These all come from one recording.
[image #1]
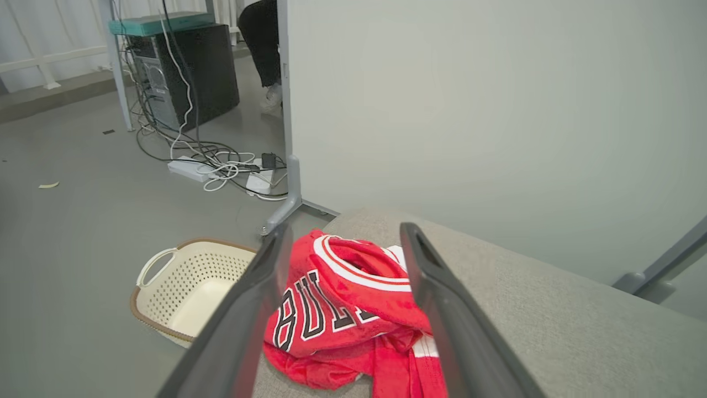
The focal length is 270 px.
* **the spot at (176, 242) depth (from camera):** 0.81 m
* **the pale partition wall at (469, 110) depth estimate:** 0.58 m
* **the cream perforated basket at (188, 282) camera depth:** 0.66 m
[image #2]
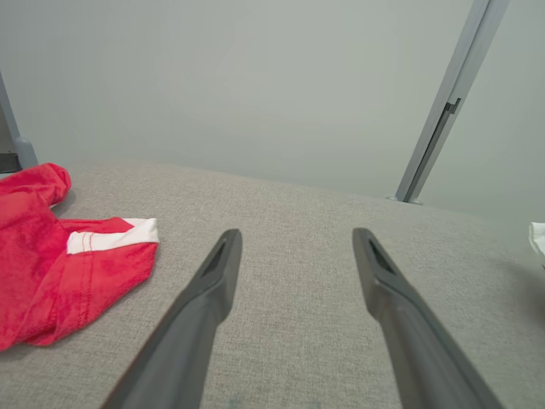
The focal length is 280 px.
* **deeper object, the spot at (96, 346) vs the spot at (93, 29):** the spot at (93, 29)
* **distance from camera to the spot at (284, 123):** 0.66 m
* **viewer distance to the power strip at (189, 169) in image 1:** 1.08 m
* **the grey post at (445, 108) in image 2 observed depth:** 0.61 m
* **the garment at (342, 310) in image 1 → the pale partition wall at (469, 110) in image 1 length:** 0.53 m
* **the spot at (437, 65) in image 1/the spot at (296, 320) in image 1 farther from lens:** the spot at (437, 65) in image 1
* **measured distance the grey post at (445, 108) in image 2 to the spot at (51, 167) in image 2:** 0.73 m
